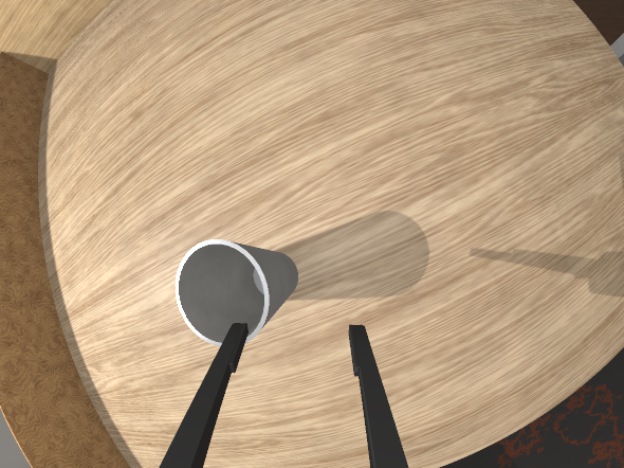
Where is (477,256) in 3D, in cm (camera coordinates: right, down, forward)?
(16.5, 2.3, 24.0)

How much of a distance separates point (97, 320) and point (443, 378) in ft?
1.650

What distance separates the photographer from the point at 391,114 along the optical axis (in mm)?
262

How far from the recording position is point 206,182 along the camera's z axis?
0.989 feet

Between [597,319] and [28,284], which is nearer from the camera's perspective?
[597,319]

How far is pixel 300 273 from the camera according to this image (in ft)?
0.903

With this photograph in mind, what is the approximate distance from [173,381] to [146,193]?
0.851 ft

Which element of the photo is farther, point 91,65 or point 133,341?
point 91,65

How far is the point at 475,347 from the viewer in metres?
0.235

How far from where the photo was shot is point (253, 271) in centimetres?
28.0

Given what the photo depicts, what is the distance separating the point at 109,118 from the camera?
1.155 ft

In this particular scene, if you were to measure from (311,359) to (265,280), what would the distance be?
152mm

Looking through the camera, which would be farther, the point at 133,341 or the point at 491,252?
the point at 133,341

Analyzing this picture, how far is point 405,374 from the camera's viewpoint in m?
0.249

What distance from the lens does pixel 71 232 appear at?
363mm

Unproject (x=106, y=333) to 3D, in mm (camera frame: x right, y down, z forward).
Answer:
(-332, 160, 336)

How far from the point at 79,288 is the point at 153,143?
0.291m
